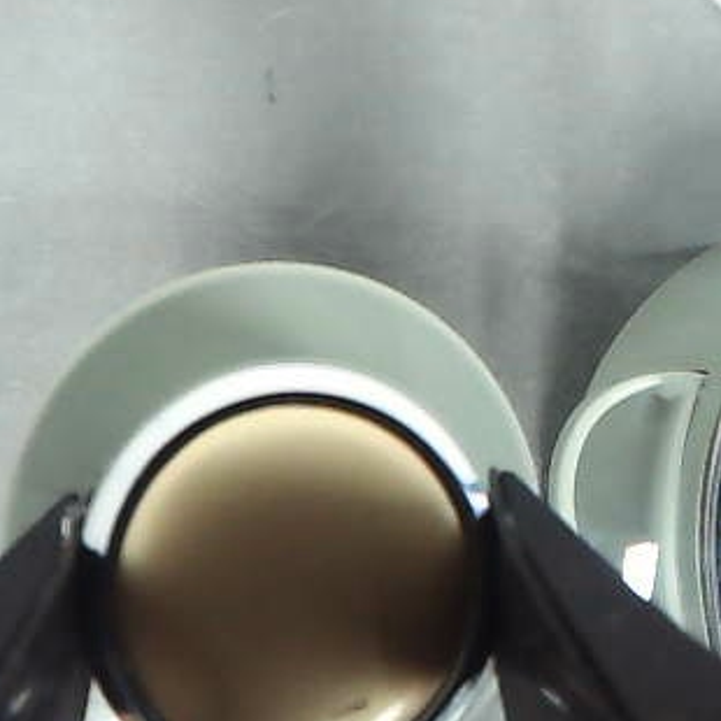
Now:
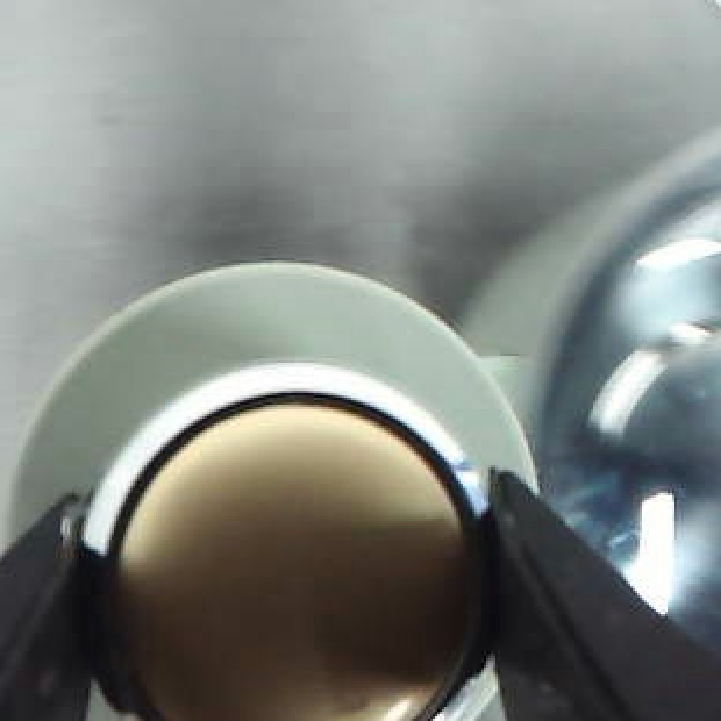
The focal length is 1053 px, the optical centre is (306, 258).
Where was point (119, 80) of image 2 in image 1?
[279, 62]
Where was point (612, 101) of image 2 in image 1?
out of view
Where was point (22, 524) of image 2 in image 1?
on the gripper
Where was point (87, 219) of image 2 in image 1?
[236, 196]
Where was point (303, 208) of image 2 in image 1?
[449, 206]
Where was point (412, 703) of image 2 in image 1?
on the gripper
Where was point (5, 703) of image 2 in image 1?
on the gripper
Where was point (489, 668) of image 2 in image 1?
on the gripper
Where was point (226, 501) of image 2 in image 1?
moved
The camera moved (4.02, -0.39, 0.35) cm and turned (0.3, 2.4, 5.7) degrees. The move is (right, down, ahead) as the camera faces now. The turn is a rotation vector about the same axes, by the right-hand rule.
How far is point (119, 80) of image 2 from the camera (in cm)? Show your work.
Same point in image 1: (279, 62)
Lens distortion: small
Without the rotation = (279, 62) rotated by (-0.3, -2.4, -5.7) degrees = (216, 73)
Disparity in x = 216 - 119 = 97 px
Pixels from centre = 216 - 306 = -90 px
Depth = (focal length * move right - pixels from centre * move ahead) / disparity = (1053 * 4.02 - (-90) * 0.35) / 97 = (4233.06 - (-31.5)) / 97 = 4264.56 / 97 = 44.0 cm
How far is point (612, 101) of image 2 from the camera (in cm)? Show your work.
Same point in image 1: out of view, so can't triangulate
Estimated depth ~ 46.0 cm
